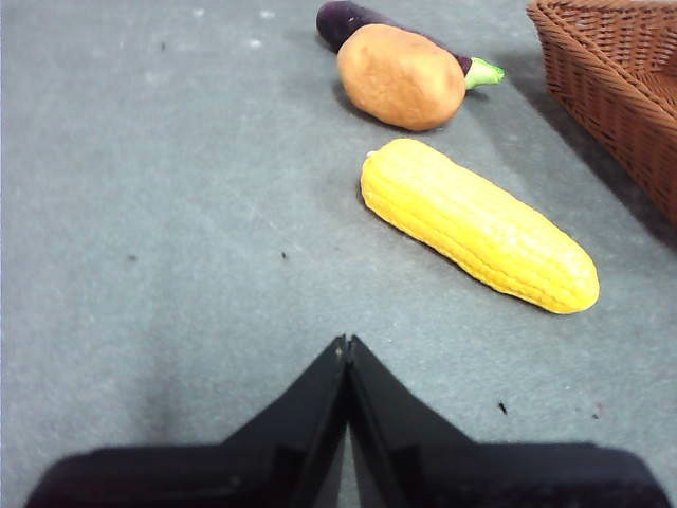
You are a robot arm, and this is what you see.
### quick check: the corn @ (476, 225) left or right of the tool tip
Right.

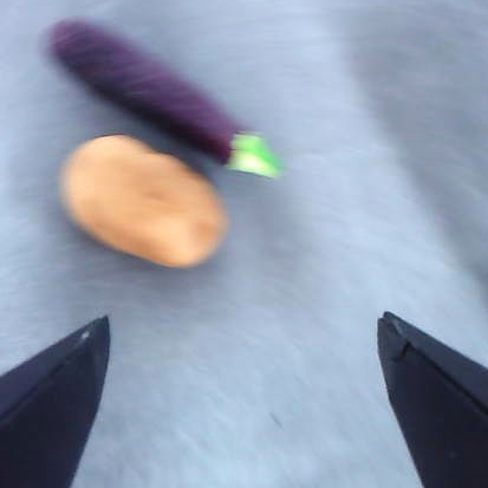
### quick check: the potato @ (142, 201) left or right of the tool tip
Left.

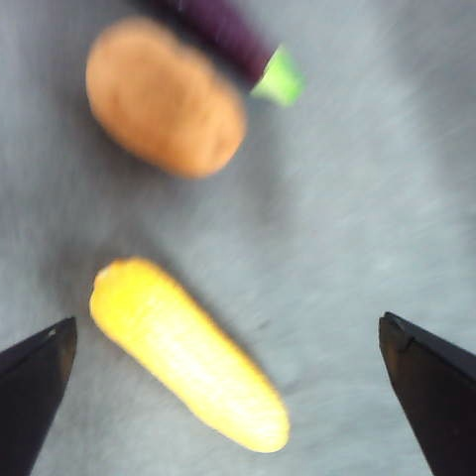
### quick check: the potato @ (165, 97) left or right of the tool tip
Left.

